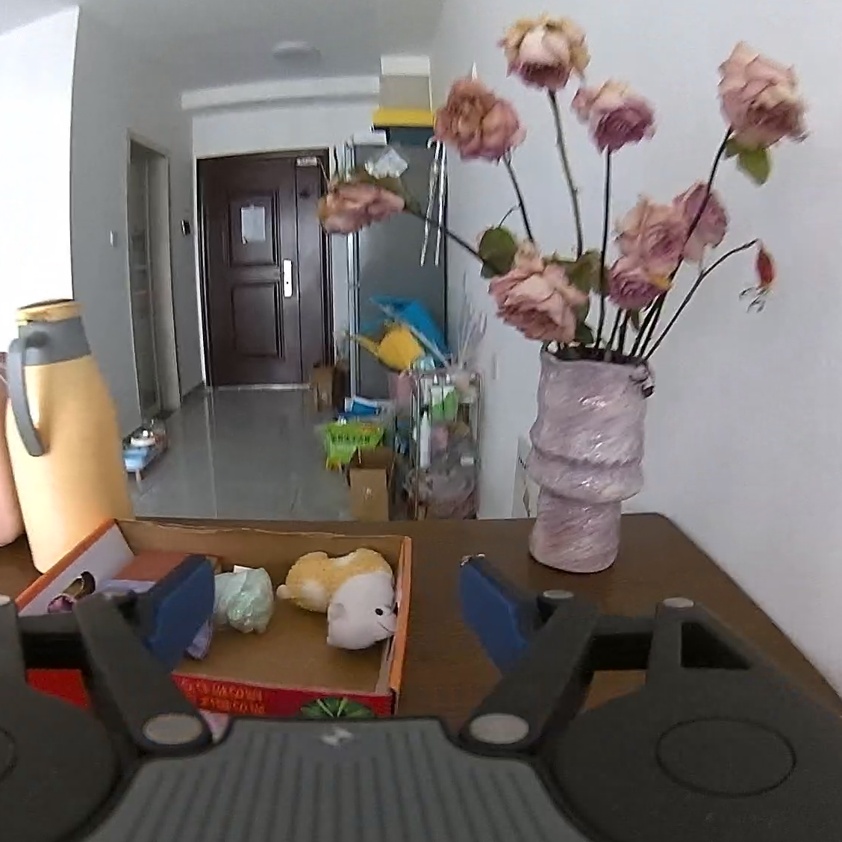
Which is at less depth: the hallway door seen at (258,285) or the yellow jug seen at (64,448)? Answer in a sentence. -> When the hallway door seen at (258,285) and the yellow jug seen at (64,448) are compared by distance to the camera, the closer is the yellow jug.
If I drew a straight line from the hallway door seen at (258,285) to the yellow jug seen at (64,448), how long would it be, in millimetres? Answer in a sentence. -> Between the hallway door seen at (258,285) and the yellow jug seen at (64,448), the distance is 4344 mm.
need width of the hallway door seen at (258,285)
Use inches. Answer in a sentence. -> The breadth of the hallway door seen at (258,285) is about 44.5 in.
